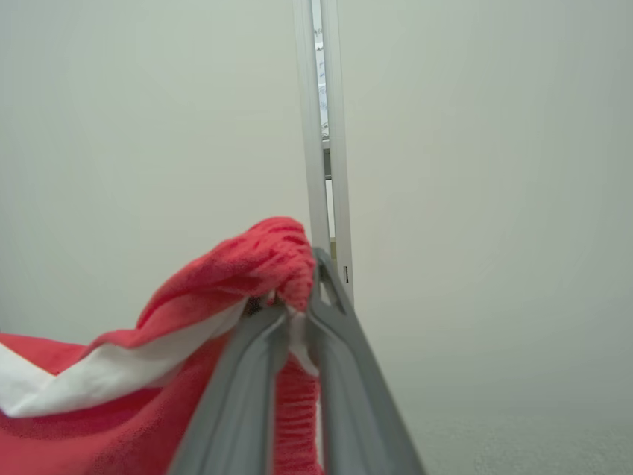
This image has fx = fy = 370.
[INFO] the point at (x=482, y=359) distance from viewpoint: 0.732 m
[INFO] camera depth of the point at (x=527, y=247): 0.685 m
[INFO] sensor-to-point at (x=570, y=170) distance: 0.651 m
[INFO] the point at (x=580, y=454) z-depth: 0.398 m
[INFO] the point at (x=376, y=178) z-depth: 0.716 m
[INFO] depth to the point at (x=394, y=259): 0.735 m
